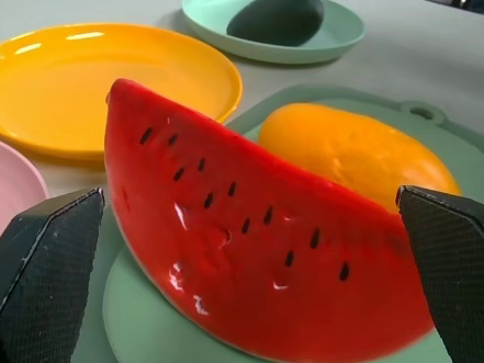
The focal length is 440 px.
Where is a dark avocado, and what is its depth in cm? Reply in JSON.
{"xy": [284, 16], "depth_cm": 39.7}
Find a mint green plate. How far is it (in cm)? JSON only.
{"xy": [209, 8], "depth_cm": 47.2}
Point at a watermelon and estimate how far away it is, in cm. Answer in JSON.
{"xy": [294, 269], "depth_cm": 13.3}
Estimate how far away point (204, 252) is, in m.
0.15
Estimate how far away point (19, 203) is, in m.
0.20
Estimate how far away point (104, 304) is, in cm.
17.1
